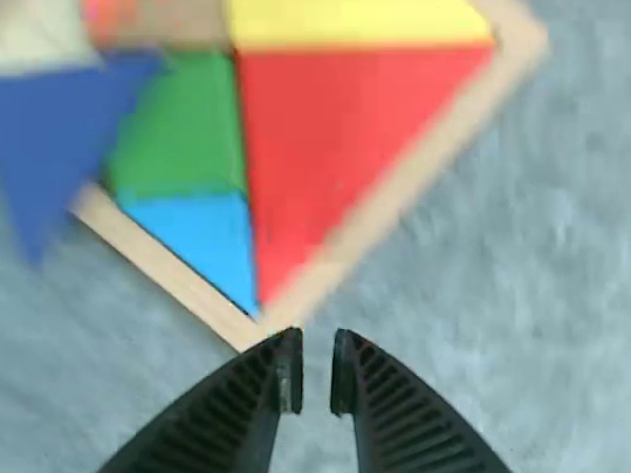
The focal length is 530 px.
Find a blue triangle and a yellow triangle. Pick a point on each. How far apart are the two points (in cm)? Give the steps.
Blue triangle: pixel (204, 227), depth ≈ 14.4 cm
Yellow triangle: pixel (285, 5), depth ≈ 13.3 cm
Offset across the image ≈ 6.0 cm
Depth offset = 14.4 − 13.3 = 1.1 cm
Total distance = √(offset across the image² + depth offset²) = √(6.0² + 1.1²) = 6.1 cm
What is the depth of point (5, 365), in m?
0.16
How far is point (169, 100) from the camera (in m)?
0.14
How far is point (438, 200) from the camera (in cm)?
15.4
